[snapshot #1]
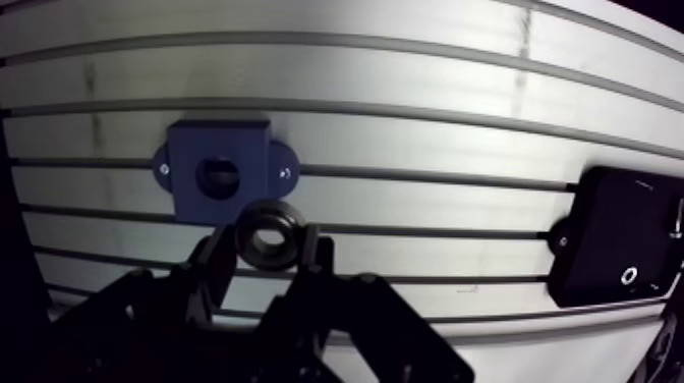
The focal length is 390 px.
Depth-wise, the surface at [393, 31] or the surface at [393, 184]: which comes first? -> the surface at [393, 31]
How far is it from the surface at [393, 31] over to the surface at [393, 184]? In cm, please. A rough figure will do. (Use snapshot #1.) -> approx. 12 centimetres
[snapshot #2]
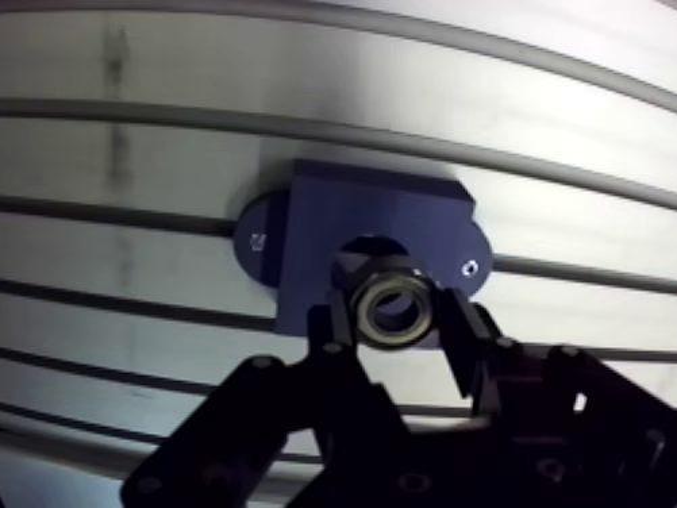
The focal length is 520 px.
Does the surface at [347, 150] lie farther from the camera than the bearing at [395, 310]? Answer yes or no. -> yes
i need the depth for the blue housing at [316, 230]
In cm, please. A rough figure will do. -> approx. 21 centimetres
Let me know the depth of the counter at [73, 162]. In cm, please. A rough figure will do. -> approx. 21 centimetres
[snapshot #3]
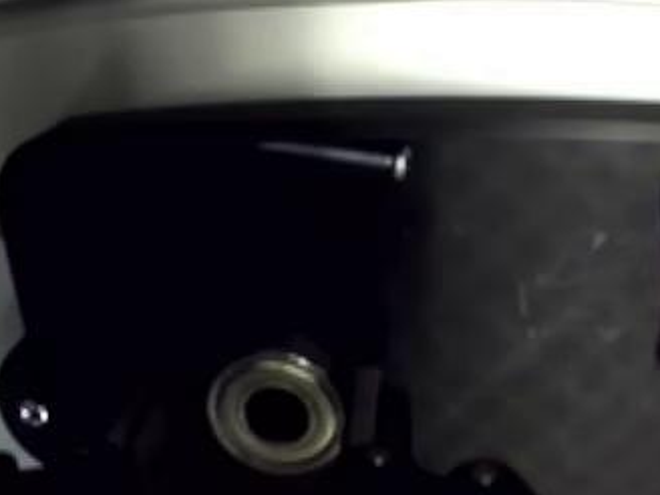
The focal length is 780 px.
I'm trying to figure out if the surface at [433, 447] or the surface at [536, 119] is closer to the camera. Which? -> the surface at [536, 119]
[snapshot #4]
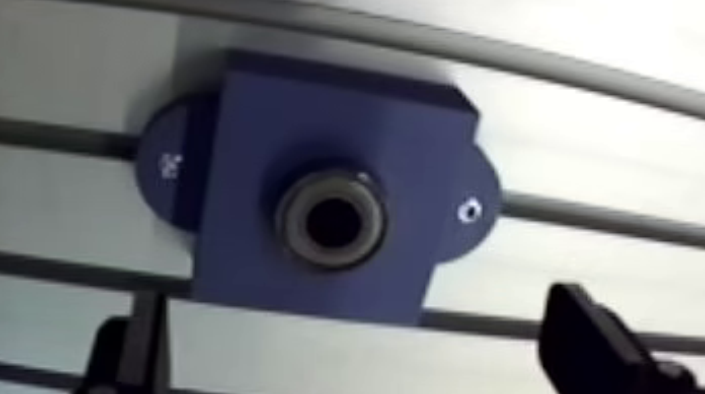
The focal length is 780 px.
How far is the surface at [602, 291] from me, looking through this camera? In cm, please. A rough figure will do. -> approx. 29 centimetres
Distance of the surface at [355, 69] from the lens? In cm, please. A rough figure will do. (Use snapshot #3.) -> approx. 16 centimetres
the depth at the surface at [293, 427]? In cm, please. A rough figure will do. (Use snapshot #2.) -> approx. 13 centimetres
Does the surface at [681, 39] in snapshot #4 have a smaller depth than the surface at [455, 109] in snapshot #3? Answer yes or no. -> no
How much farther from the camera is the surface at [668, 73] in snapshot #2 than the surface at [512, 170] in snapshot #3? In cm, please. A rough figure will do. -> 4 centimetres
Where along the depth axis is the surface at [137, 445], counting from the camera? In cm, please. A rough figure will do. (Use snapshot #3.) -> approx. 14 centimetres
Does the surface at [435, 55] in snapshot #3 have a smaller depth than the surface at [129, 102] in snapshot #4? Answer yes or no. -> yes
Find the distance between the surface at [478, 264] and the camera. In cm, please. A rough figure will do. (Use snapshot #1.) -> approx. 34 centimetres
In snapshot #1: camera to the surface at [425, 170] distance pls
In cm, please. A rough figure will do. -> approx. 30 centimetres
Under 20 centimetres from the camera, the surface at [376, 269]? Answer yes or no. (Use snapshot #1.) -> no
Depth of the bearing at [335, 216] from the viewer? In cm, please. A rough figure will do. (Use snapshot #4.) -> approx. 23 centimetres
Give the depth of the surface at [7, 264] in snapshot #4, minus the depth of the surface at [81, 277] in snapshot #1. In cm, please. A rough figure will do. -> -9 centimetres
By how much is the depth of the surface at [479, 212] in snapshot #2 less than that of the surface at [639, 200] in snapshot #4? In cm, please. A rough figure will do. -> 4 centimetres
